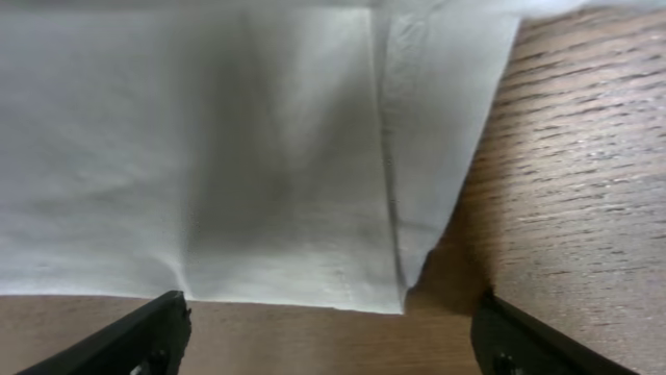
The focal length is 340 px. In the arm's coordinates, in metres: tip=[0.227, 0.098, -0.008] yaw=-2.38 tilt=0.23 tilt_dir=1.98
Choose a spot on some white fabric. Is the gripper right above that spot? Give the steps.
White fabric: pixel (239, 140)
Spot straight below the gripper: (331, 293)
Error right in the image: about -0.018 m
Error up in the image: about 0.050 m
Image right, in the arm's axes = (cos(yaw), sin(yaw)) = (cos(-2.38), sin(-2.38)) = (-0.724, -0.690)
Image up, in the arm's axes = (-sin(yaw), cos(yaw)) = (0.690, -0.724)
Move = error right * image right + error up * image up = -0.018 * (-0.724, -0.690) + 0.050 * (0.690, -0.724) = (0.048, -0.024) m
New position = tip + move = (0.227, 0.098) + (0.048, -0.024) = (0.275, 0.074) m
Distance to move = sqrt(0.048^2 + (-0.024)^2) = 0.054 m
Lined up (within 0.02 m)? 0.054 >= 0.02, so no
